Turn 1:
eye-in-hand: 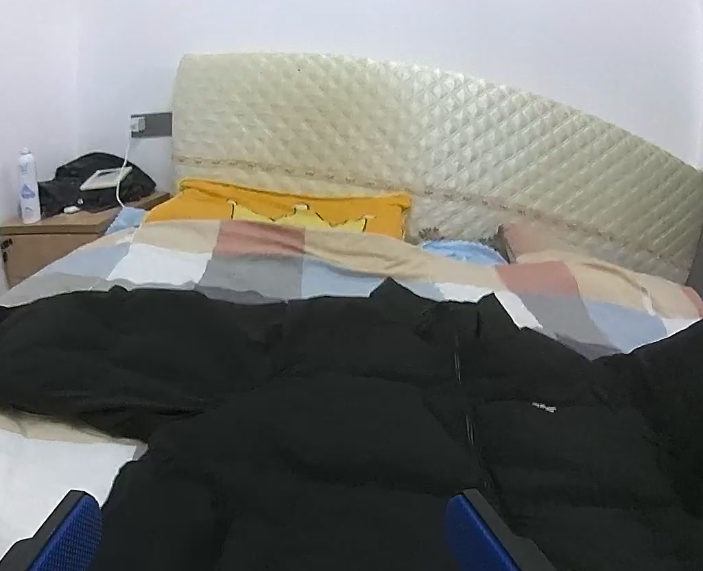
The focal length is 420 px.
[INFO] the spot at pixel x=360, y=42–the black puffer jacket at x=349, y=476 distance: 120.4 centimetres
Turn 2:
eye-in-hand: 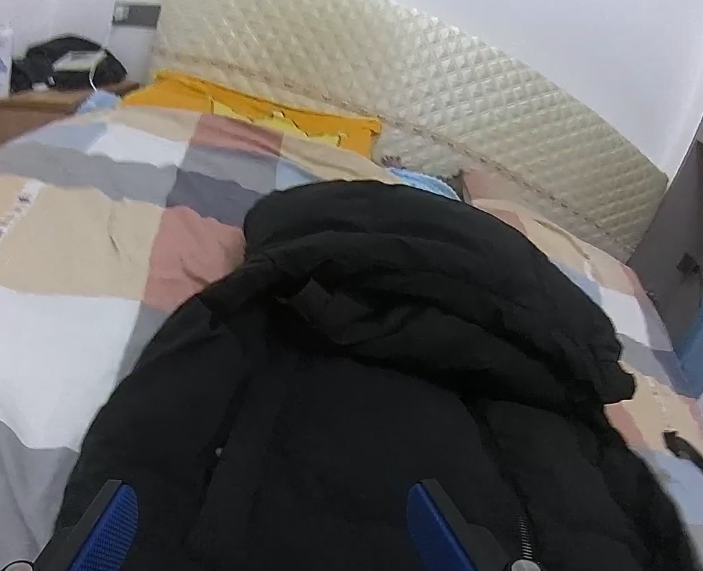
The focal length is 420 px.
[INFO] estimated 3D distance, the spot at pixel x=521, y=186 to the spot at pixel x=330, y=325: 115.5 centimetres
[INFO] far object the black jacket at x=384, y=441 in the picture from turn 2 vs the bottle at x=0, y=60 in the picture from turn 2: the bottle
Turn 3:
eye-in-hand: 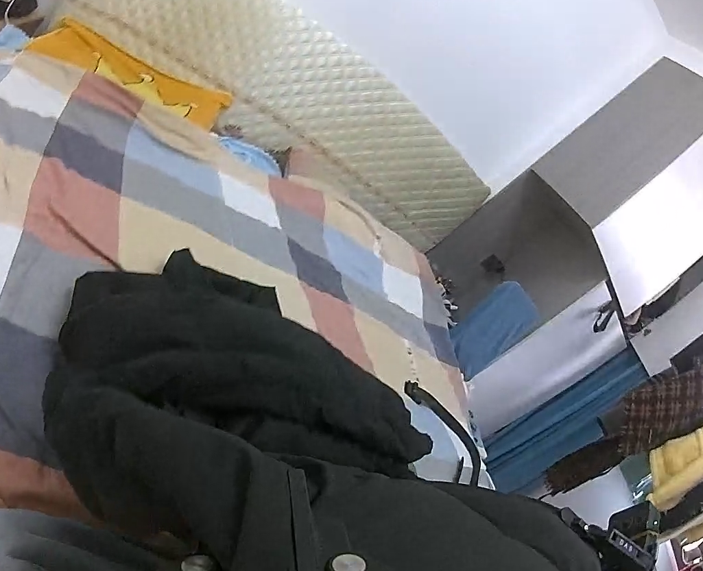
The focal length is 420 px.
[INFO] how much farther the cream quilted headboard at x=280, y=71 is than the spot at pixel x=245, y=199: 23.4 centimetres
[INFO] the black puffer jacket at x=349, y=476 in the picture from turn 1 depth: 29.2 centimetres
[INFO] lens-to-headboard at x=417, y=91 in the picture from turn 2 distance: 114.3 centimetres
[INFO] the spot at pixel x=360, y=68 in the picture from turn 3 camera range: 135.1 centimetres
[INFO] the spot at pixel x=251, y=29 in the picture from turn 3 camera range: 117.1 centimetres
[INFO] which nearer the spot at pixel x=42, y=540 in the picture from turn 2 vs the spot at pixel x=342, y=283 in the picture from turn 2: the spot at pixel x=42, y=540 in the picture from turn 2
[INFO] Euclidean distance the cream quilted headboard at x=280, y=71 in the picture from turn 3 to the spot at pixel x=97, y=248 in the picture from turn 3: 99.6 centimetres
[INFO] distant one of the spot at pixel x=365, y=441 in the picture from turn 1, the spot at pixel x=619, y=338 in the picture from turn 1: the spot at pixel x=619, y=338 in the picture from turn 1
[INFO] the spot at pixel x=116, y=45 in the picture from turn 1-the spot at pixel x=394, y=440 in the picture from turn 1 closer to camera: the spot at pixel x=394, y=440 in the picture from turn 1
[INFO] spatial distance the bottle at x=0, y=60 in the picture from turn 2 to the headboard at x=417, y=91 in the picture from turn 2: 114.8 centimetres
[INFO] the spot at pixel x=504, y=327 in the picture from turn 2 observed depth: 36.8 centimetres
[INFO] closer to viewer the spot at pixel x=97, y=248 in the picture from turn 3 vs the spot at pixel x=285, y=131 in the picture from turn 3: the spot at pixel x=97, y=248 in the picture from turn 3
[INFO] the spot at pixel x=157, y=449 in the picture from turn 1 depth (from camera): 28.7 centimetres
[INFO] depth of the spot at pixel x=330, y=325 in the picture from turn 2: 33.6 centimetres
